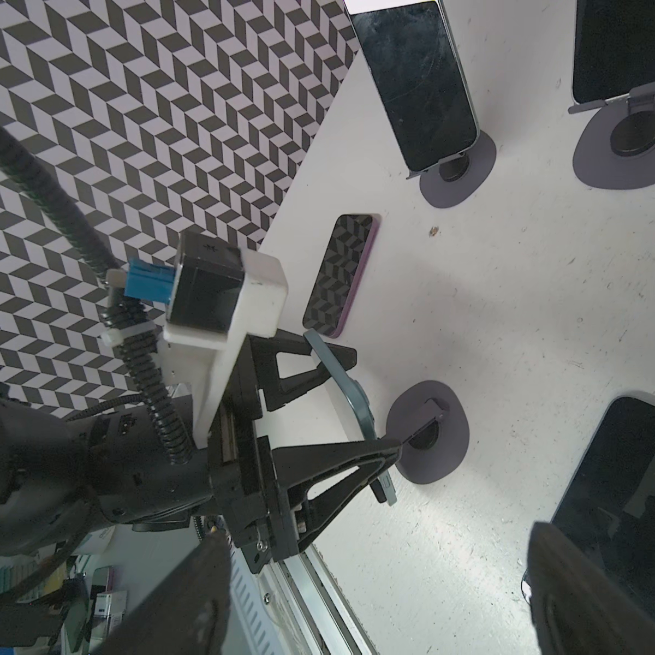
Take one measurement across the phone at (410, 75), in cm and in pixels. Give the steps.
Real span: about 6.9 cm
Edge pixels: (377, 88), (458, 58)
Apparent span = sqrt((458 - 377)^2 + (88 - 58)^2) = 86 px
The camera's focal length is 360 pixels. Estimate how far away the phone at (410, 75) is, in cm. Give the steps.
Distance = focal length * real span / apparent span = 360 * 6.9 / 86 = 28.9 cm
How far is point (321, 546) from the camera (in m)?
0.370
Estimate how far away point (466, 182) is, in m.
0.376
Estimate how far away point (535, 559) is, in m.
0.084
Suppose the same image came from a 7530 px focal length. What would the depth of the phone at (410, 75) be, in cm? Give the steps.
Distance = focal length * real span / apparent span = 7530 * 6.9 / 86 = 604.2 cm
